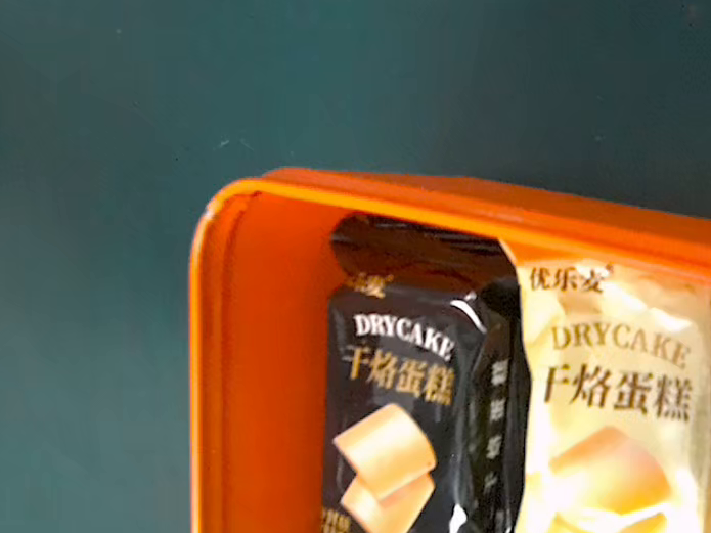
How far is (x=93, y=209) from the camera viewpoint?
0.311 metres

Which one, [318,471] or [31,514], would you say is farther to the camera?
[31,514]

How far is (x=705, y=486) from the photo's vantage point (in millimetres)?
117

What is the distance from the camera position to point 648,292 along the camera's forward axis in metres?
0.123

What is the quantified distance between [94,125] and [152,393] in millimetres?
95

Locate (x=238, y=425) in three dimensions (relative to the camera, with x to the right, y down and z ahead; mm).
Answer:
(-23, 33, 166)

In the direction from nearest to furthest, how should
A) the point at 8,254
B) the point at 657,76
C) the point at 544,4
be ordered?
the point at 657,76, the point at 544,4, the point at 8,254

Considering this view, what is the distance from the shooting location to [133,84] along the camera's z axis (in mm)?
286

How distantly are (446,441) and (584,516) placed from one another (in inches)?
1.32

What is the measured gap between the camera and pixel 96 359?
1.046ft

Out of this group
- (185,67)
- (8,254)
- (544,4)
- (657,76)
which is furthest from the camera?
(8,254)

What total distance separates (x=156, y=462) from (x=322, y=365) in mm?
145

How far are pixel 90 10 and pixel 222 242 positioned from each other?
0.176 meters

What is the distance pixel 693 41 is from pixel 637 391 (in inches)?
2.83

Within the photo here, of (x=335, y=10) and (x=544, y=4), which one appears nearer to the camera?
(x=544, y=4)

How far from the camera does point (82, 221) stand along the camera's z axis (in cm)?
31.6

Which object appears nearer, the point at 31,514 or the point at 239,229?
the point at 239,229

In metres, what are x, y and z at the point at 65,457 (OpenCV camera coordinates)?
(-0.115, 0.078, 0.342)

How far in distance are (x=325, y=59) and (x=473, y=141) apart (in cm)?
5.8

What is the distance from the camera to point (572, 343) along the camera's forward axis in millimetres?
131

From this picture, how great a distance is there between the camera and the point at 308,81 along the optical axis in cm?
22.5

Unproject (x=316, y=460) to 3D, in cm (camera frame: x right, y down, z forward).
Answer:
(-0.8, 4.5, 17.8)

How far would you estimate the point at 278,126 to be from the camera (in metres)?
0.235
